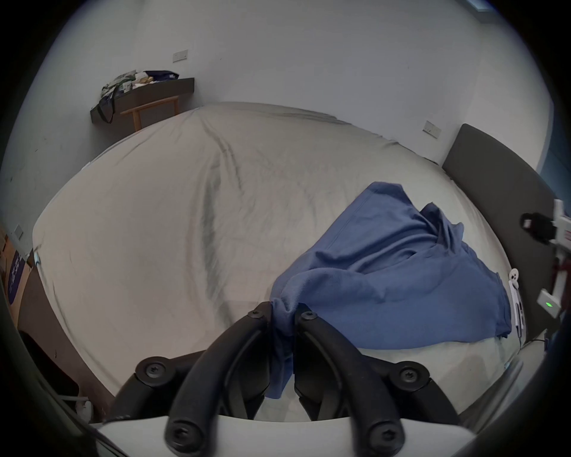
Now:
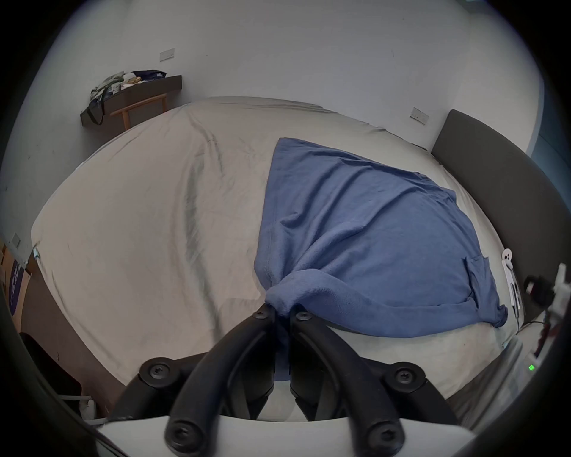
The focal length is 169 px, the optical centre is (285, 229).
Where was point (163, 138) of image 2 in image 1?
[175, 144]
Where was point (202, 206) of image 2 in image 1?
[221, 227]
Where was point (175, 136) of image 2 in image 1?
[188, 142]
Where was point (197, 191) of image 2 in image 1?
[215, 209]
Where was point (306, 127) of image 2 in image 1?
[323, 140]
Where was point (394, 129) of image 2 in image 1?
[406, 143]
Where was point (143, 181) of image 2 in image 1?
[154, 193]
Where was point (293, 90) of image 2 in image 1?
[306, 98]
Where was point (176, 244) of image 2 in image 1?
[194, 271]
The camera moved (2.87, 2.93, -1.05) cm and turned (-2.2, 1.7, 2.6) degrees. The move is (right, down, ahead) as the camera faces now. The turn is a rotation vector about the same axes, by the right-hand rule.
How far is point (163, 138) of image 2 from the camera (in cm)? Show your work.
Same point in image 1: (175, 144)
Lens distortion: too large to triangulate
Depth ≈ 40.4 cm
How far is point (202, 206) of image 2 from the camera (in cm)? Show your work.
Same point in image 1: (221, 227)
Lens distortion: too large to triangulate
Depth ≈ 23.9 cm
